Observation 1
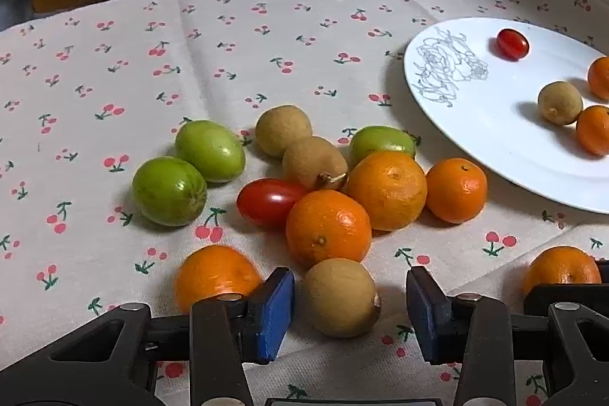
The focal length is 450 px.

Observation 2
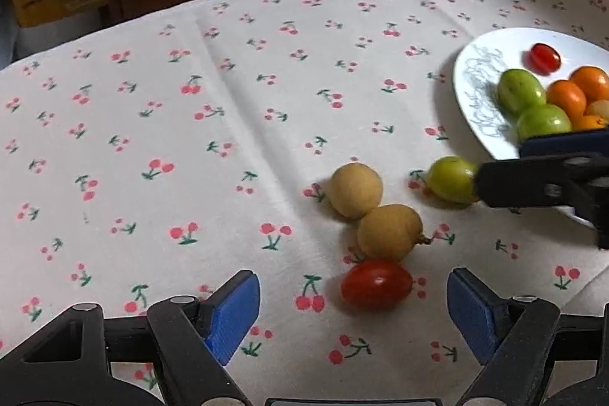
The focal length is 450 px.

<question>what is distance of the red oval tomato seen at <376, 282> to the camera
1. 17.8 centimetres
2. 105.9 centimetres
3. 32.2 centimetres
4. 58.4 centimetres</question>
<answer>1</answer>
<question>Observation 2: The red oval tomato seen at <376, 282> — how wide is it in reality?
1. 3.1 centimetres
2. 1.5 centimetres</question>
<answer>1</answer>
